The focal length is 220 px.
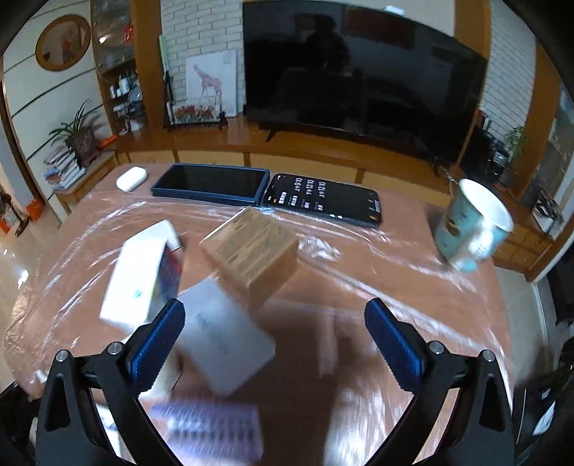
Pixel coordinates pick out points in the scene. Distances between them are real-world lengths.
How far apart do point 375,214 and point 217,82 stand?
60.31 inches

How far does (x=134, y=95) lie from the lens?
3.793ft

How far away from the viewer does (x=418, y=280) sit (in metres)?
0.193

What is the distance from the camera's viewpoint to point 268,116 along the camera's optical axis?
1040 mm

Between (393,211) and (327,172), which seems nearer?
(393,211)

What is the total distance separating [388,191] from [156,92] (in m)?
1.729

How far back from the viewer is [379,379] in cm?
13.7

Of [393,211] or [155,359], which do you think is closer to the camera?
[155,359]

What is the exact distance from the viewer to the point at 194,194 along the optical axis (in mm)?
262

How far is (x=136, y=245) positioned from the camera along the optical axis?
0.548 feet

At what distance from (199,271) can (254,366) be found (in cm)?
11.0

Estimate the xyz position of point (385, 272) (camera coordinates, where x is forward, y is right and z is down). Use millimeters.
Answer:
(201, 109, 31)

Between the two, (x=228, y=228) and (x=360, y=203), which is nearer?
(x=228, y=228)

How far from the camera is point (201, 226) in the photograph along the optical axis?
24.1 cm

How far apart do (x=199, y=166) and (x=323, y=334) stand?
27.4cm

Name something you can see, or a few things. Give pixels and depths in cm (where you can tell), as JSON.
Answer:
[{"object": "blurred translucent tray", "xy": [215, 428]}, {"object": "white carton", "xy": [138, 276], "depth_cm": 14.8}, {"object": "lit phone", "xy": [323, 201], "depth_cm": 25.8}, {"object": "small white case", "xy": [131, 178], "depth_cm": 29.4}, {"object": "tablet", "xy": [212, 183], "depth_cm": 27.1}, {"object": "blue-and-white mug", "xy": [470, 226]}]

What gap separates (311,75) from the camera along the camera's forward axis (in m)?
0.819

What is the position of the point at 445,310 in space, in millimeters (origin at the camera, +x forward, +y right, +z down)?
(168, 173, 70)
